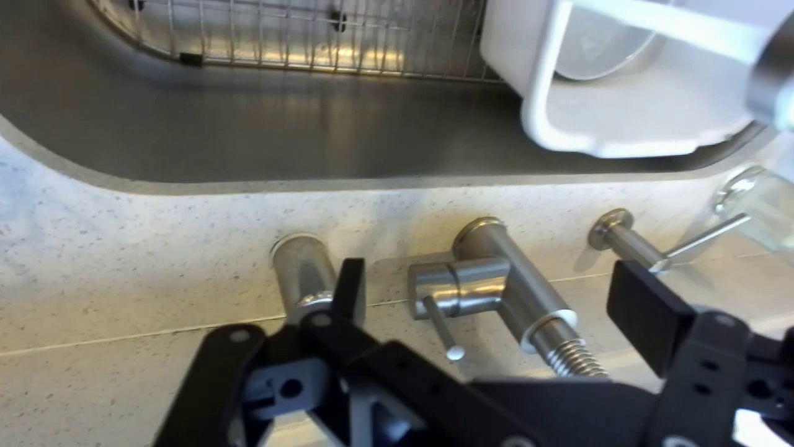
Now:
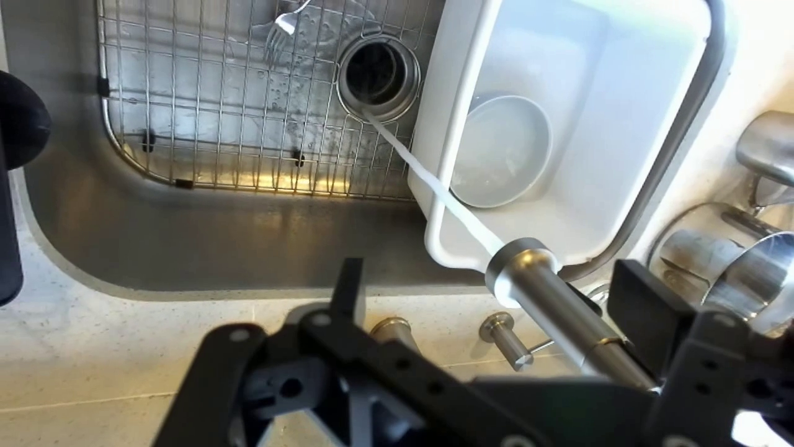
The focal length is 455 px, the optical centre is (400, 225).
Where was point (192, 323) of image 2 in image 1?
[219, 227]
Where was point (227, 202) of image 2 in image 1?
[250, 80]
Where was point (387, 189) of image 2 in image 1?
[453, 63]
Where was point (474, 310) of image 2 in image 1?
[587, 206]
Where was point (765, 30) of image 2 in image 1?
out of view
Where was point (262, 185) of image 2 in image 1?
[292, 59]
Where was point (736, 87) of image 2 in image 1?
out of view
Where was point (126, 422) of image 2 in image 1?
[145, 366]
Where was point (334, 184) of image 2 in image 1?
[385, 56]
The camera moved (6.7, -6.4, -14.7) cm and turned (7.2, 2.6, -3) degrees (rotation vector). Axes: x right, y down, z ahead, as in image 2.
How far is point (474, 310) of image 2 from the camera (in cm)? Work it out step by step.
Match in image 1: (587, 206)
Lens distortion: small
Corrected for the turn = (587, 206) rotated by (-7.2, -2.6, 3) degrees = (563, 272)
Parallax in x = 563 − 474 = 89 px
Pixels from centre = 563 − 400 = 163 px
Depth = (focal length × move right − pixels from centre × move ahead) / parallax = (455 × 6.7 − 163 × (-14.7)) / 89 = (3048.5 − (-2396.1)) / 89 = 5444.6 / 89 = 61.2 cm
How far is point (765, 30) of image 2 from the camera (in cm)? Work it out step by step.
Match in image 1: out of view, so can't triangulate
Depth ≈ 56.6 cm
